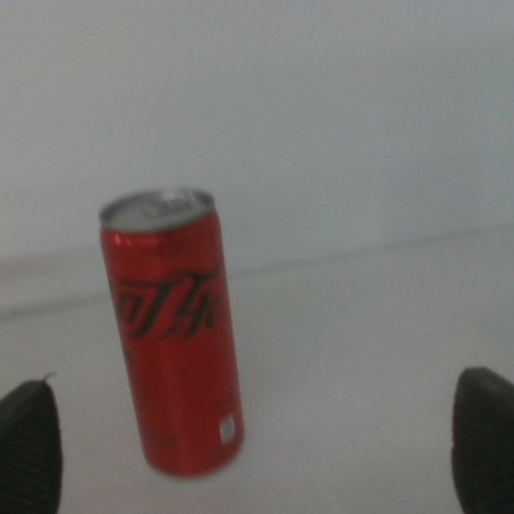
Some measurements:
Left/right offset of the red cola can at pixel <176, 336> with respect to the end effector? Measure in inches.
Probably 1.2in left.
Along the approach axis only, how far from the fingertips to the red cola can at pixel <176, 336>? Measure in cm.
About 16.6cm along the axis.
